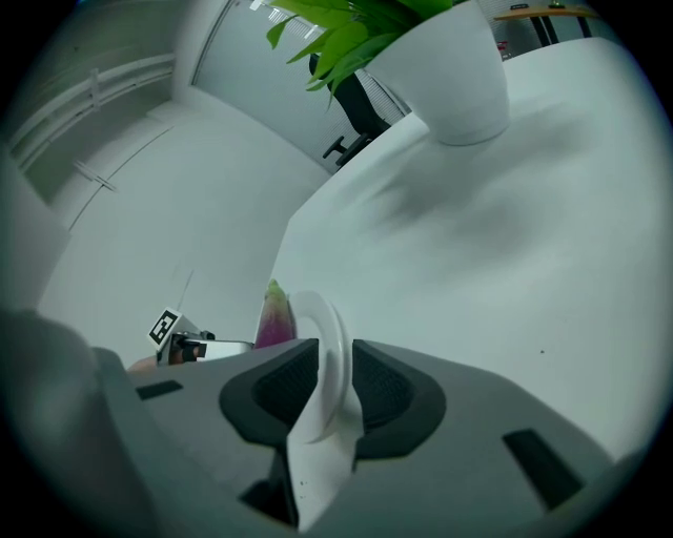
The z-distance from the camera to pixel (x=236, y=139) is 49.0 inches.
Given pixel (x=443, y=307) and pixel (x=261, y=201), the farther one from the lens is pixel (x=261, y=201).
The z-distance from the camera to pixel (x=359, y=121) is 35.9 inches.
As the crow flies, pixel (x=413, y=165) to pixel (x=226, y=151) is 72.5 inches.
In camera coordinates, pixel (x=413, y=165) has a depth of 5.4 inches.
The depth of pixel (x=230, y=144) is 47.4 inches.
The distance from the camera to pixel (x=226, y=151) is 46.1 inches.
